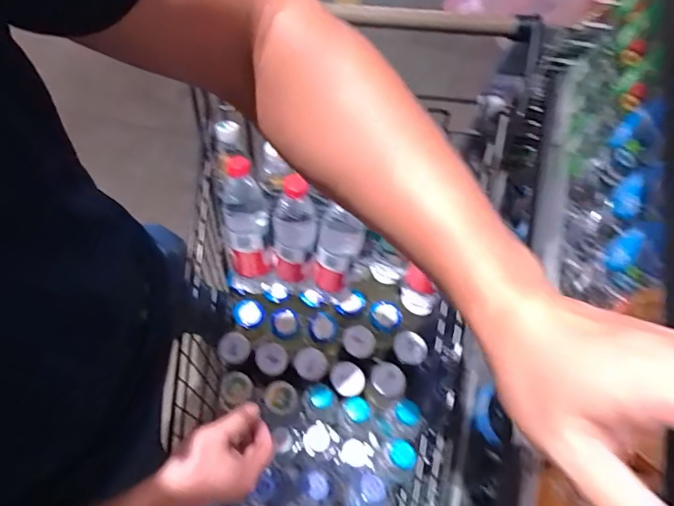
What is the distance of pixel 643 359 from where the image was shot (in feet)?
0.640

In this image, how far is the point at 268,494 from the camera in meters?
0.631

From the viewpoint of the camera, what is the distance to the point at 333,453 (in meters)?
0.678

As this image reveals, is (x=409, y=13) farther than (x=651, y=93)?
Yes

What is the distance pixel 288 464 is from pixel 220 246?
1.155 feet

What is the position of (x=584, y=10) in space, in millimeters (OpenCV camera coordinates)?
(316, -310, 639)

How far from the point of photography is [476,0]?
27.81 inches

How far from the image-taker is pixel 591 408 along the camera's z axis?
20.1cm

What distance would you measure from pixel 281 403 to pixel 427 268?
0.507 metres

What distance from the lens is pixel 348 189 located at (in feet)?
0.948

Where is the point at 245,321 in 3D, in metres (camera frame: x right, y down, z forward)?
(-0.152, 0.113, 0.777)

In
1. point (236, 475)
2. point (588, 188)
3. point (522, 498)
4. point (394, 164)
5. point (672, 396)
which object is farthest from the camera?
point (588, 188)

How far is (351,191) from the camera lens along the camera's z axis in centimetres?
28.8

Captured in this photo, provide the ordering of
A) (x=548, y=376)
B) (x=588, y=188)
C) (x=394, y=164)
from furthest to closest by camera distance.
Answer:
1. (x=588, y=188)
2. (x=394, y=164)
3. (x=548, y=376)

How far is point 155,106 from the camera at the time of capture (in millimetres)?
1514

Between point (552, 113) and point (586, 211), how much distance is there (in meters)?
0.183

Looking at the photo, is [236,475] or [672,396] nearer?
[672,396]

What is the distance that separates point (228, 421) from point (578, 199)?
1.555 ft

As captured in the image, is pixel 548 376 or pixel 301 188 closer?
pixel 548 376

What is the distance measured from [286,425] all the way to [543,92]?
24.84 inches

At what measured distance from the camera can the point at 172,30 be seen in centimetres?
24.9

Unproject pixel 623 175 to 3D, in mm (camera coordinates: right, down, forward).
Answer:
(284, -77, 499)

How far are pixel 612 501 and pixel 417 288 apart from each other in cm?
59.0
